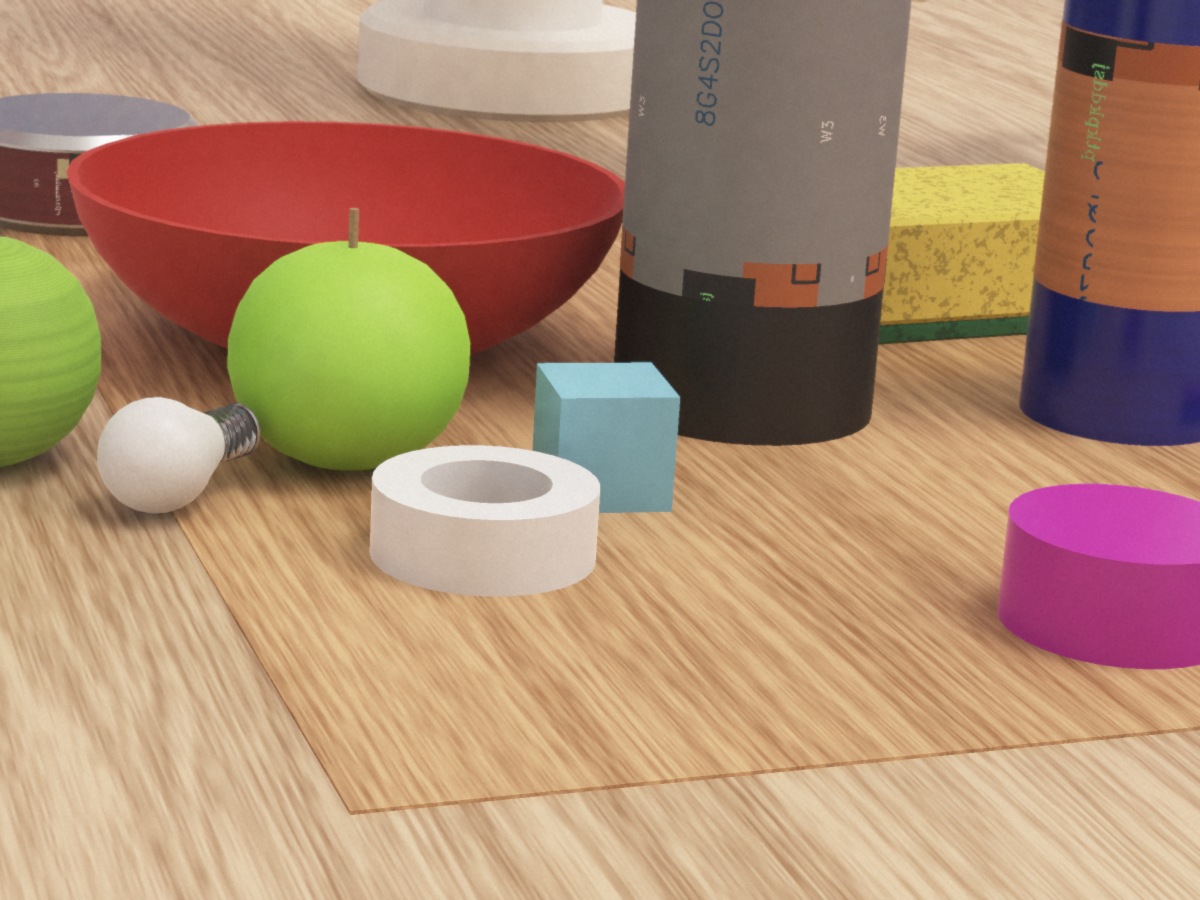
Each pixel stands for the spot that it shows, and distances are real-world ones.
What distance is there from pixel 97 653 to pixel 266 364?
0.392 feet

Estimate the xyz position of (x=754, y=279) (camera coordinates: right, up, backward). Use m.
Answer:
(0.042, 0.047, -0.738)

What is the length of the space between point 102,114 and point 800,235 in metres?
0.326

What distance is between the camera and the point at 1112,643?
2.006ft

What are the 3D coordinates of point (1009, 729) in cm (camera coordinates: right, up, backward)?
(8.7, -5.9, -57.6)

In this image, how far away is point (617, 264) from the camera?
0.940 meters

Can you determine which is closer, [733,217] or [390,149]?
[733,217]

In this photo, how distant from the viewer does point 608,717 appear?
1.867ft

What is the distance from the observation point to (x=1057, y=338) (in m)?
0.778

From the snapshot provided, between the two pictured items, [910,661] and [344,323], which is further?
[344,323]

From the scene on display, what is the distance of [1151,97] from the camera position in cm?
74.5

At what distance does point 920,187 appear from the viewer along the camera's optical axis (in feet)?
2.939

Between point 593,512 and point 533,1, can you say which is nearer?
point 593,512

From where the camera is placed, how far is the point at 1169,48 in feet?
2.427

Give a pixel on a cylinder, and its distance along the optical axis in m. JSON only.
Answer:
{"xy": [1104, 575], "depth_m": 0.608}

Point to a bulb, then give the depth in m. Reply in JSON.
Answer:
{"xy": [170, 450], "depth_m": 0.656}

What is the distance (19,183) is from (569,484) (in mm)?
346

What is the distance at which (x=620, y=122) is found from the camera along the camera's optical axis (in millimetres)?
1185

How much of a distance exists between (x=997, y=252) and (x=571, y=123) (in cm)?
34.8
